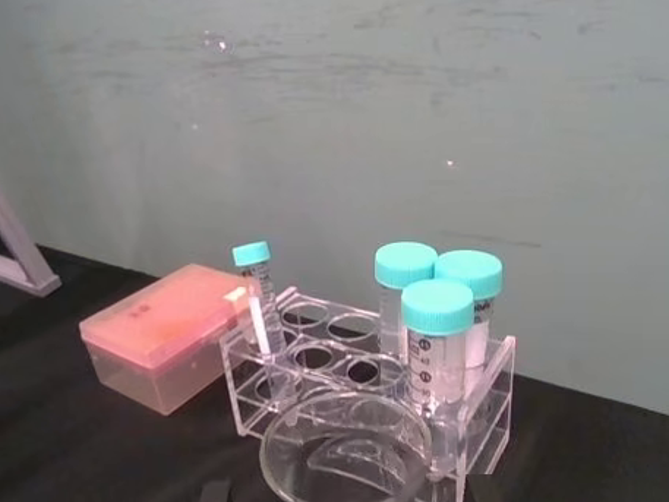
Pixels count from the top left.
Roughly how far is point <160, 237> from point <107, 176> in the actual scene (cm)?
Around 15.0 cm, point to point.
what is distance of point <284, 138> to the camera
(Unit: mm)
It's about 783 mm away.
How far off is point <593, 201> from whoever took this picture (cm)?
Estimated at 60.4 cm.
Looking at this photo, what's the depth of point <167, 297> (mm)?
Somewhere near 439 mm.
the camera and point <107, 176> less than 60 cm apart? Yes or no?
no
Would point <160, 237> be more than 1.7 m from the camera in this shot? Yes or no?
no
